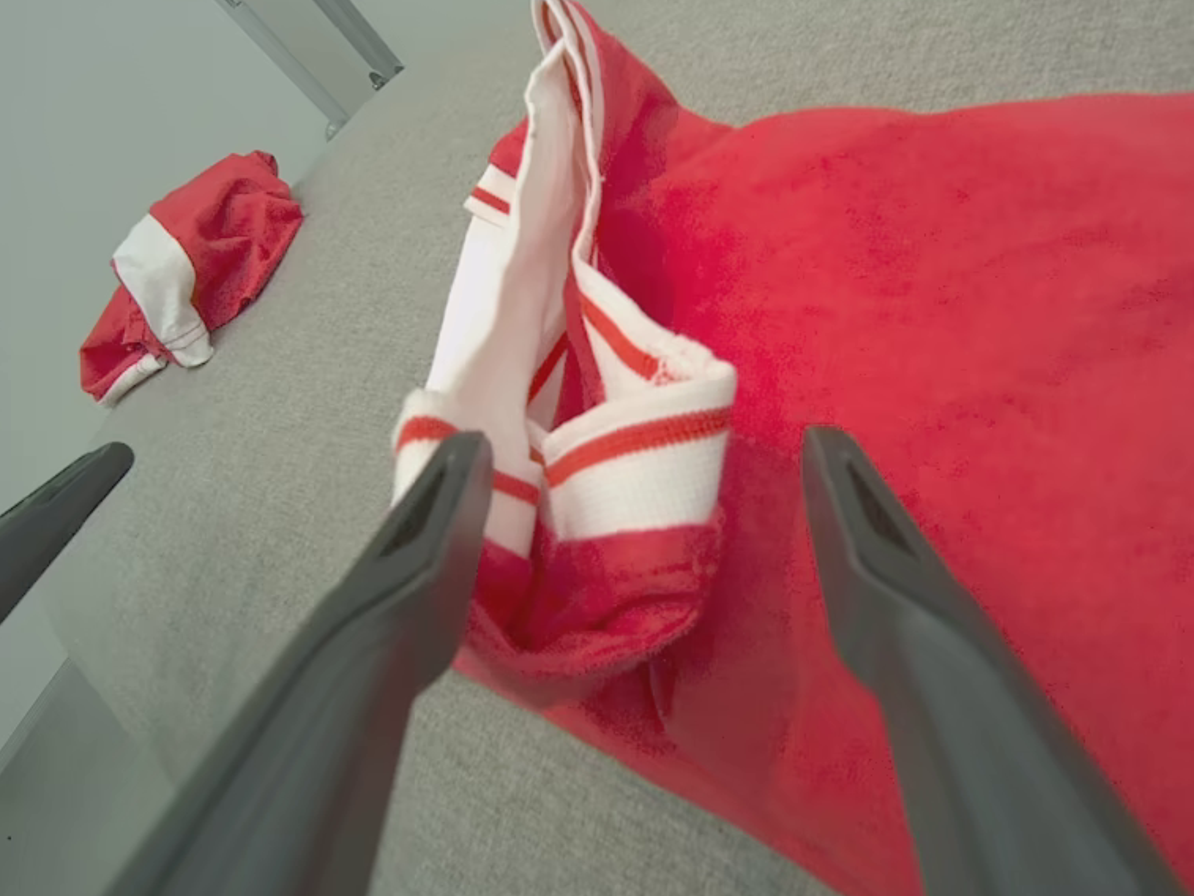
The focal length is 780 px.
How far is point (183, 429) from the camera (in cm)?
40.3
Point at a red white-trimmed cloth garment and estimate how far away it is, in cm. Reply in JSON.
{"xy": [199, 253], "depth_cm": 44.0}
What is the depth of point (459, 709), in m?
0.20
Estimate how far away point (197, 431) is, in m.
0.39
